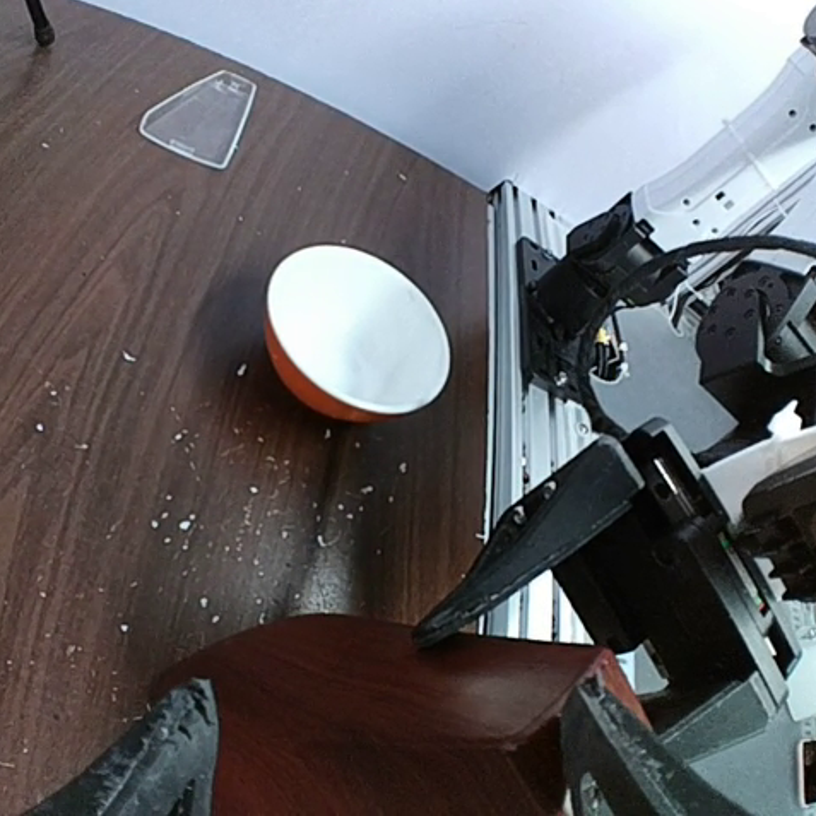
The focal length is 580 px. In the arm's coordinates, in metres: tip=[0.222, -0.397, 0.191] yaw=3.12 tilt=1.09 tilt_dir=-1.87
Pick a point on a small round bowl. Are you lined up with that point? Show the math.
Small round bowl: pixel (356, 337)
Where the gripper would land if lowered vertically: (284, 728)
Error right in the picture ≈ 0.060 m
Error up in the picture ≈ 0.242 m
Picture right, in the arm's axes = (cos(yaw), sin(yaw)) = (cos(3.12), sin(3.12)) = (-1.000, 0.022)
Picture up, in the arm's axes = (-sin(yaw), cos(yaw)) = (-0.022, -1.000)
Move = error right × picture right + error up × picture up = 0.060 × (-1.000, 0.022) + 0.242 × (-0.022, -1.000) = (-0.065, -0.241) m
Goal = tip + move = (0.222, -0.397) + (-0.065, -0.241) = (0.157, -0.638) m
Length of the move = √((-0.065)² + (-0.241)²) = 0.250 m
Lined up (within 0.02 m)? 0.250 ≥ 0.02, so no
